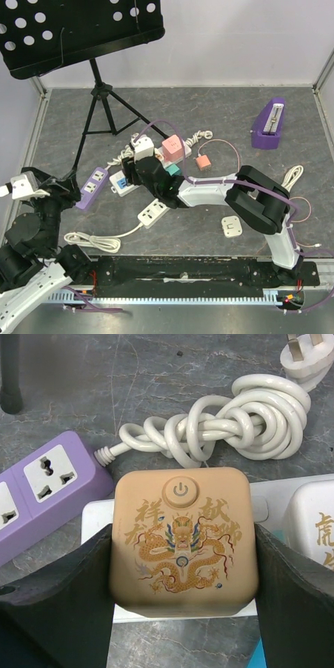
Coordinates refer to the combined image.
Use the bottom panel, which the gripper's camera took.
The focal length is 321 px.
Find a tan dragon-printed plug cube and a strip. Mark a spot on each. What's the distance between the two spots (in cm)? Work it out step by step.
Tan dragon-printed plug cube: at (183, 530), depth ~ 12.2 cm
Strip: at (1, 512), depth ~ 22.6 cm
Gap across the image ~ 13.1 cm
Depth gap = 22.6 - 12.2 = 10.4 cm
Straight-line distance = sqrt(gap across the image**2 + depth gap**2) = sqrt(13.1**2 + 10.4**2) = 16.7 cm
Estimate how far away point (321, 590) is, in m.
0.074
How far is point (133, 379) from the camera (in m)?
0.279
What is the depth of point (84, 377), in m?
0.290
